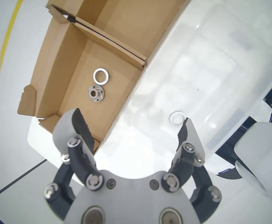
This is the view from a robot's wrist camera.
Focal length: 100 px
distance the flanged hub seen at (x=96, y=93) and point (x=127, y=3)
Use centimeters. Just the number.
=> 27
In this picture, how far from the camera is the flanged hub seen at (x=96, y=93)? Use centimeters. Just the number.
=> 31
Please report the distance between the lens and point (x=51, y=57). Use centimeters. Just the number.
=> 28
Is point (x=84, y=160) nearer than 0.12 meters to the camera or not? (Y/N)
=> Y
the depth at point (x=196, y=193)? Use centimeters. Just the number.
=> 7
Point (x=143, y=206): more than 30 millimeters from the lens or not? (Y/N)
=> Y
